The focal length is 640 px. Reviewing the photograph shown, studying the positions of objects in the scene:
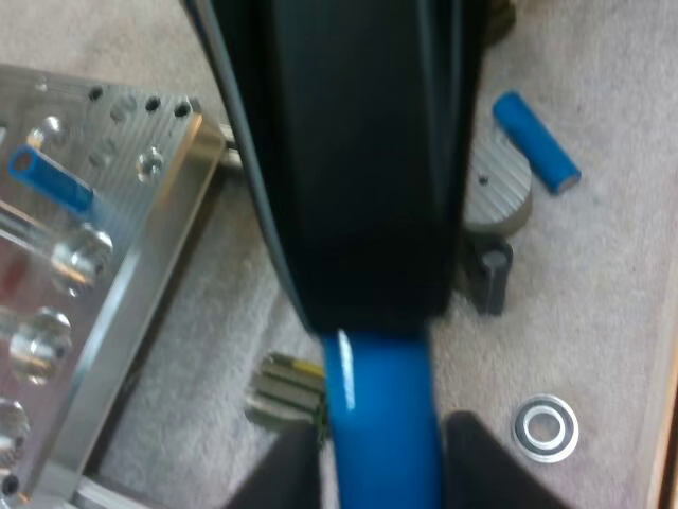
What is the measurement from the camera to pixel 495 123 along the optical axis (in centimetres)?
37.3

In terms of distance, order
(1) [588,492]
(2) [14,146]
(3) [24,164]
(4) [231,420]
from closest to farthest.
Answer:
(1) [588,492] < (3) [24,164] < (4) [231,420] < (2) [14,146]

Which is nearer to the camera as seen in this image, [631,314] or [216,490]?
[631,314]

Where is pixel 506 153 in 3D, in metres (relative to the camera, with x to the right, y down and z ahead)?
(0.081, -0.060, 0.341)

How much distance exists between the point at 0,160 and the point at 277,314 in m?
0.20

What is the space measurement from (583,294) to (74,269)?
0.27 metres

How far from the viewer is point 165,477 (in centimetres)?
36.0

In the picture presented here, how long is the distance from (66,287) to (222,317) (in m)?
0.09

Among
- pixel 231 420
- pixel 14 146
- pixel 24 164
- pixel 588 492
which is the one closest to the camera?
pixel 588 492

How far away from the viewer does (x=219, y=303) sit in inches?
15.17

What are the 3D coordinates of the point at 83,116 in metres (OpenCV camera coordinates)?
(-0.160, -0.089, 0.387)

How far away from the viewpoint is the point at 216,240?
40.0 centimetres

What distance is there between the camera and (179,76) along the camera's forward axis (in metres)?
0.45

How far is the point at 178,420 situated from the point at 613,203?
0.27 meters

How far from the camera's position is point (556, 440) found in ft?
1.02

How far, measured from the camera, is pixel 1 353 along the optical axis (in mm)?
353

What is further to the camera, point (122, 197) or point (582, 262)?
point (122, 197)

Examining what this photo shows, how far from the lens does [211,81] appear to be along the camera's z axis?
44.4cm

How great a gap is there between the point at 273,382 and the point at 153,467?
97 mm

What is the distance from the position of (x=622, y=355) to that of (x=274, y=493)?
281 mm

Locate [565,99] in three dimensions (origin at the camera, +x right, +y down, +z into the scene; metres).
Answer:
(0.120, -0.095, 0.368)

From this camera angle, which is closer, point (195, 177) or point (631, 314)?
point (631, 314)

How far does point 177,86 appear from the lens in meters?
0.45
